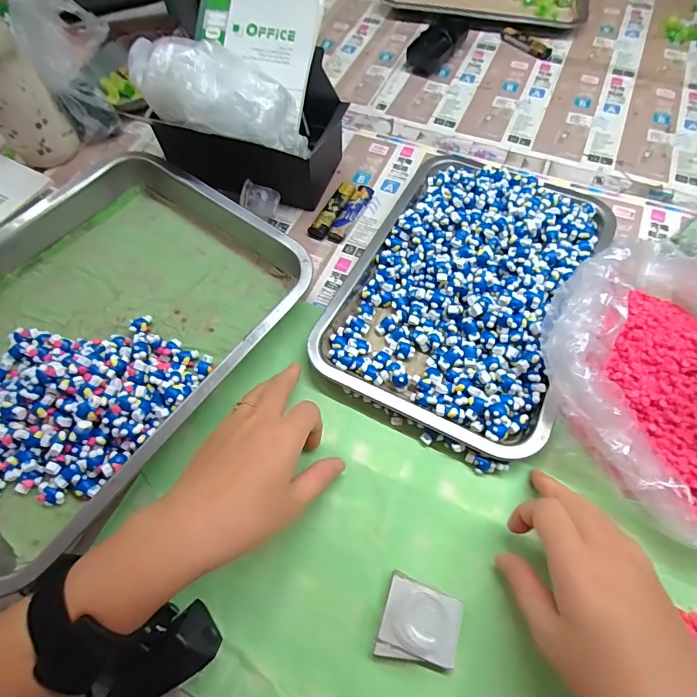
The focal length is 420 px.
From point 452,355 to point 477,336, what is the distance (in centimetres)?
3.3

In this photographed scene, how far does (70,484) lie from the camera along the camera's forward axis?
330mm

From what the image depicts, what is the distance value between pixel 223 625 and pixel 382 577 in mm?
110

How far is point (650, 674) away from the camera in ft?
0.654

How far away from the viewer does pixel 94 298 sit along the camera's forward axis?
0.418m

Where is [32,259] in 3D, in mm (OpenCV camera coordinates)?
(-312, -88, 418)

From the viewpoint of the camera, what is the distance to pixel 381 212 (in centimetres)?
47.8

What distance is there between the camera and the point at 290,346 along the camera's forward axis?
399 millimetres

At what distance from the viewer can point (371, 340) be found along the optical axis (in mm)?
393

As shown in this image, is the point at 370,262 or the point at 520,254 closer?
the point at 520,254

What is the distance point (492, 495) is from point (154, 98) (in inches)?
18.58

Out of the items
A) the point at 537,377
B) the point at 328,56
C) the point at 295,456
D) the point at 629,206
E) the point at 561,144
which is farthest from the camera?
the point at 328,56

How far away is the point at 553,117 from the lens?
1.787ft

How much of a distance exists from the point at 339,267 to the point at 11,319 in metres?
0.321

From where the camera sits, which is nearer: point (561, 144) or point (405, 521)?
point (405, 521)

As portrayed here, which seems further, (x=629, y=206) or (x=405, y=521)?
(x=629, y=206)

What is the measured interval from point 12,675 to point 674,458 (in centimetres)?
44.3

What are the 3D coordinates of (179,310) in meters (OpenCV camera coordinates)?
(-0.167, -0.037, 0.417)

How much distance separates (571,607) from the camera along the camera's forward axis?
0.226 meters

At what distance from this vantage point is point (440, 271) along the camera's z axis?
15.53 inches

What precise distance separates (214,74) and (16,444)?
36.4 cm

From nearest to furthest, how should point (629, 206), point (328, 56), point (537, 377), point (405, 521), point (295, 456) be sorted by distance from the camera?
point (295, 456) → point (405, 521) → point (537, 377) → point (629, 206) → point (328, 56)

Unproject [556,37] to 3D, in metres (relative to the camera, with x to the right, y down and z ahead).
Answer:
(0.306, -0.458, 0.623)
